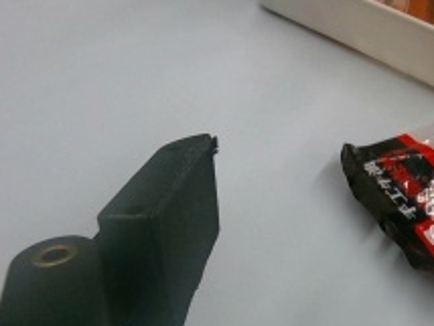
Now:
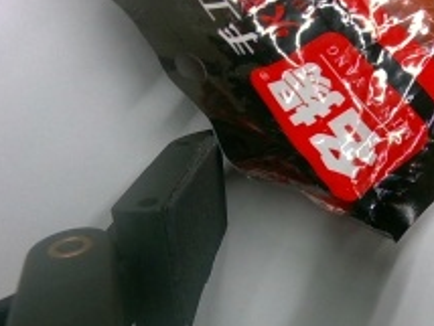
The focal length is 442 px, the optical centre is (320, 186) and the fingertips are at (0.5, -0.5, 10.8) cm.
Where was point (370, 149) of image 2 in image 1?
out of view
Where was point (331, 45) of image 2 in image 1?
out of view
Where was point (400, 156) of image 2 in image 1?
out of view
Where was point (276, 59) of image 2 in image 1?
[426, 219]
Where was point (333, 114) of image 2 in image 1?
out of view
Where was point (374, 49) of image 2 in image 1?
out of view
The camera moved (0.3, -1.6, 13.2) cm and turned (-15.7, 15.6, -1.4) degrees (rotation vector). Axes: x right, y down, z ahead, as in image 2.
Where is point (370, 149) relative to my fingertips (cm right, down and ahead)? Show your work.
Match in image 1: out of view, so can't triangulate
Estimated depth ≈ 11.1 cm
Right of the camera = (x - centre x) · depth / focal length = (370 - 320) · 11.1 / 442 = 1.3 cm
Down from the camera = (y - centre y) · depth / focal length = (149 - 186) · 11.1 / 442 = -0.9 cm
From the fingertips = (right, down, depth) - fingertips = (1.3, -0.9, 11.1) - (0.5, -0.5, 10.8) = (0.8, -0.4, 0.3) cm
Between the fingers? yes
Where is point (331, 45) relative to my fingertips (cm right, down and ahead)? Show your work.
Match in image 1: out of view, so can't triangulate
Estimated depth ≈ 12.0 cm
Right of the camera = (x - centre x) · depth / focal length = (331 - 320) · 12.0 / 442 = 0.3 cm
Down from the camera = (y - centre y) · depth / focal length = (45 - 186) · 12.0 / 442 = -3.8 cm
From the fingertips = (right, down, depth) - fingertips = (0.3, -3.8, 12.0) - (0.5, -0.5, 10.8) = (-0.2, -3.3, 1.2) cm
Between the fingers? no
